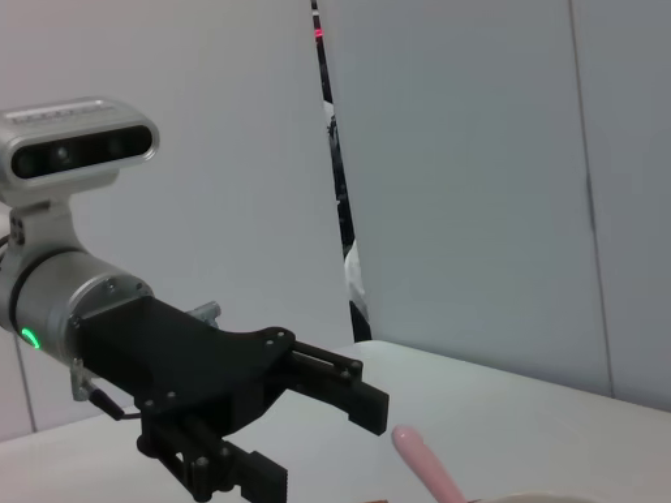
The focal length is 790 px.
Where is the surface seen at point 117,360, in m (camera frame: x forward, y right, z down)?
(0.375, -0.102, 0.051)

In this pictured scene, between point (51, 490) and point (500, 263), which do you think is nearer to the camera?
point (51, 490)

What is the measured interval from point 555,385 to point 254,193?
0.413m

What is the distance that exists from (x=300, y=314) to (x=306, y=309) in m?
0.011

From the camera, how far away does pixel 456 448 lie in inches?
25.41

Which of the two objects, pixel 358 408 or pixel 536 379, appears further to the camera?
pixel 536 379

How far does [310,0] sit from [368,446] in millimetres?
561

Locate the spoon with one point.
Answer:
(434, 477)

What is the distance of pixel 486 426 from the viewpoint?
68.6 cm

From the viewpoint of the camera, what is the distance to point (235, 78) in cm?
93.0

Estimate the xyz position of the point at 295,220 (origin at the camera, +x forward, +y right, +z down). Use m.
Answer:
(0.983, -0.050, -0.038)

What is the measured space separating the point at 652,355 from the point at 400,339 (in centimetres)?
38.2

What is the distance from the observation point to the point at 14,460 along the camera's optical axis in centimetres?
77.1

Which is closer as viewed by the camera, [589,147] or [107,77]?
[589,147]

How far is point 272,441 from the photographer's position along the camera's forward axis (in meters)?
0.723

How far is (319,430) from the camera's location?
734mm

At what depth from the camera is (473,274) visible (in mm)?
846

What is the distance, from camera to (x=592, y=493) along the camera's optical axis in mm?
536
